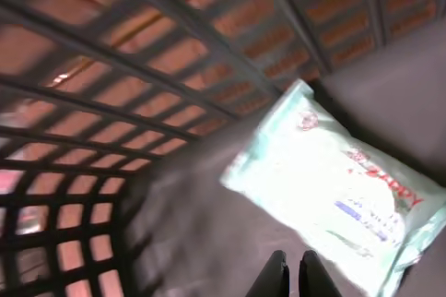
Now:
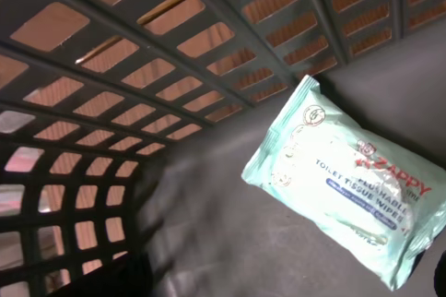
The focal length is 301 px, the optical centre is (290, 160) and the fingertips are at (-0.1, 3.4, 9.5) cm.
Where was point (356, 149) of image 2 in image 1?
[349, 157]
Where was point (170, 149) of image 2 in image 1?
[155, 164]
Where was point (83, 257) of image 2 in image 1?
[68, 279]
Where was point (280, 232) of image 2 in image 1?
[269, 247]
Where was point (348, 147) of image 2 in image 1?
[341, 154]
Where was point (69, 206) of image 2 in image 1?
[53, 226]
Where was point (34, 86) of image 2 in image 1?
[2, 109]
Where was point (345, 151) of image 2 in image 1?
[336, 159]
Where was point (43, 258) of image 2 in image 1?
[24, 282]
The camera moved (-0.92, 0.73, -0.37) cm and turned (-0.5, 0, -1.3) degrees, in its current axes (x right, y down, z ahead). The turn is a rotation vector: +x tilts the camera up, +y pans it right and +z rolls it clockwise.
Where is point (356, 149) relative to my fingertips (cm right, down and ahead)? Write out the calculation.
Same point in image 1: (349, 157)
Lens distortion: small
Without the rotation = (349, 157) rotated by (0.5, 0, 1.3) degrees = (349, 156)
Disparity in x = 349 - 356 = -7 px, too small to triangulate
Estimated depth ≈ 17.7 cm
Right of the camera = (x - centre x) * depth / focal length = (356 - 290) * 17.7 / 301 = 3.9 cm
Down from the camera = (y - centre y) * depth / focal length = (149 - 160) * 17.7 / 301 = -0.6 cm
Offset = (right, down, depth) - fingertips = (3.9, -0.6, 17.7) - (-0.1, 3.4, 9.5) = (4.0, -4.0, 8.2) cm
Would closing now pinch that exact spot? no
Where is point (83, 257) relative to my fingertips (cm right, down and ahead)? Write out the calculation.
Same point in image 1: (68, 279)
Lens distortion: small
Without the rotation = (68, 279) rotated by (0.5, 0, 1.3) degrees = (66, 271)
Disparity in x = 66 - 83 = -17 px
Pixels from centre = 66 - 290 = -224 px
Depth = (focal length * move right - pixels from centre * move ahead) / disparity = (301 * (-0.92) - (-224) * (-0.37)) / (-17) = (-276.92 - 82.88) / (-17) = -359.8 / (-17) = 21.2 cm
Right of the camera ≈ -14.8 cm
Down from the camera ≈ 6.9 cm
Offset = (right, down, depth) - fingertips = (-14.8, 6.9, 21.2) - (-0.1, 3.4, 9.5) = (-14.7, 3.5, 11.7) cm
Would closing now pinch that exact spot? no
